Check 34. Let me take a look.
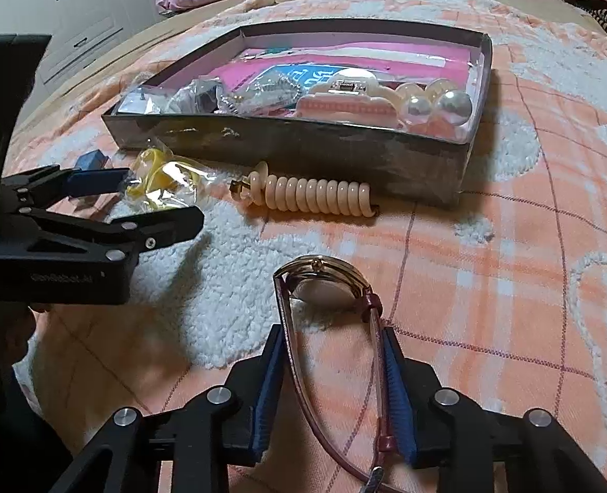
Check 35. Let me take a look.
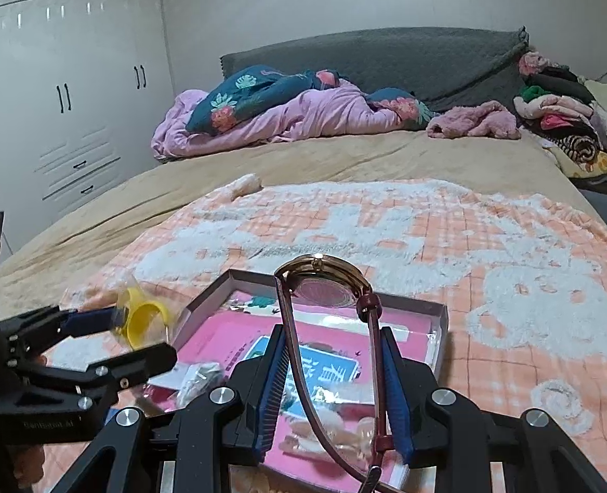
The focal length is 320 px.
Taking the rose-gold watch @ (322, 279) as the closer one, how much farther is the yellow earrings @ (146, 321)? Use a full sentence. The distance from the camera to the yellow earrings @ (146, 321) exceeds that to the rose-gold watch @ (322, 279) by 7.3 centimeters.
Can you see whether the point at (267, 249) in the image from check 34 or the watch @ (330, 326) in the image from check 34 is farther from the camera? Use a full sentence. Between the point at (267, 249) in the image from check 34 and the watch @ (330, 326) in the image from check 34, the greater distance from the camera belongs to the point at (267, 249) in the image from check 34.
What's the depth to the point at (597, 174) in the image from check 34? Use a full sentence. The point at (597, 174) in the image from check 34 sits 13.2 centimeters from the camera.
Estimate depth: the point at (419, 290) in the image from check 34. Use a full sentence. The point at (419, 290) in the image from check 34 lies at roughly 12.8 centimeters from the camera.
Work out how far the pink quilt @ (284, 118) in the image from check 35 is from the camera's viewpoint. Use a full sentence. The camera is separated from the pink quilt @ (284, 118) in the image from check 35 by 148.4 centimeters.
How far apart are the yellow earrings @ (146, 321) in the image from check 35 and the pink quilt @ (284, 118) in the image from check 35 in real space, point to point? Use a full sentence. The direct distance between the yellow earrings @ (146, 321) in the image from check 35 and the pink quilt @ (284, 118) in the image from check 35 works out to 145.9 centimeters.
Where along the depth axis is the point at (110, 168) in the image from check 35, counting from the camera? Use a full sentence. The distance between the camera and the point at (110, 168) in the image from check 35 comes out to 220.0 centimeters.
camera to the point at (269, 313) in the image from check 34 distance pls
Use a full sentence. From where the picture was taken, the point at (269, 313) in the image from check 34 is about 14.0 centimeters away.
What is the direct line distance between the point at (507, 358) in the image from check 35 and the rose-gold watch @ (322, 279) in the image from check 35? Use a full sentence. The estimated distance from the rose-gold watch @ (322, 279) in the image from check 35 to the point at (507, 358) in the image from check 35 is 27.9 centimeters.
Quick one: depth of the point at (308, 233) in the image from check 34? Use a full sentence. Judging by eye, the point at (308, 233) in the image from check 34 is 16.1 centimeters from the camera.
